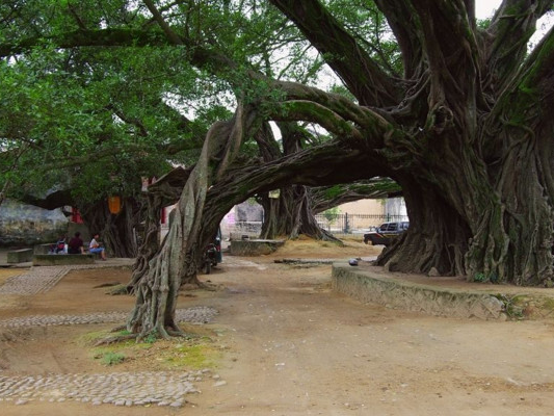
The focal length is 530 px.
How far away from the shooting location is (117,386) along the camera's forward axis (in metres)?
5.11

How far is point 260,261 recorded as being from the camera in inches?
841

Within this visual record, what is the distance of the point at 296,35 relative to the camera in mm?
17833

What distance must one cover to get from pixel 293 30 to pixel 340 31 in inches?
246

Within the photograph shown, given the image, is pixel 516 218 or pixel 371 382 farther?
pixel 516 218

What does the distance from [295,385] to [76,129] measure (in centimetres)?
442

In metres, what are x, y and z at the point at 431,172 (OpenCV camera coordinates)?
(3.22, -0.75, 11.05)

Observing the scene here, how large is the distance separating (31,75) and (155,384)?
4.24 m

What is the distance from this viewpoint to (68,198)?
72.4ft

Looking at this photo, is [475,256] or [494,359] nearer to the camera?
[494,359]

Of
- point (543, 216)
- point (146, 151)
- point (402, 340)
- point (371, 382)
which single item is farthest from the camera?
point (146, 151)

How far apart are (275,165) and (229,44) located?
297cm

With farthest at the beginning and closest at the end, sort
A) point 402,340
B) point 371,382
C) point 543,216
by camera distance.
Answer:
1. point 543,216
2. point 402,340
3. point 371,382

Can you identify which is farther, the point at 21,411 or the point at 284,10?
the point at 284,10

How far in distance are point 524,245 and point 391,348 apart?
4.42 meters

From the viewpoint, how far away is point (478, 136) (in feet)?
35.2

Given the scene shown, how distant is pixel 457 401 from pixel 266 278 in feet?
38.0

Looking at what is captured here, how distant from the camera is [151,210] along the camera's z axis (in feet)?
40.3

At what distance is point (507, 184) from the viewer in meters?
10.3

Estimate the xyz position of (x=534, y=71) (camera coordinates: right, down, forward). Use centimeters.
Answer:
(456, -242, 936)

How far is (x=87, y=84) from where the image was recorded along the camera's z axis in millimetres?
10578

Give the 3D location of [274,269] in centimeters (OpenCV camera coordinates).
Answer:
(-7, 213, 1846)

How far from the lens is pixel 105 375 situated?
5.51 metres
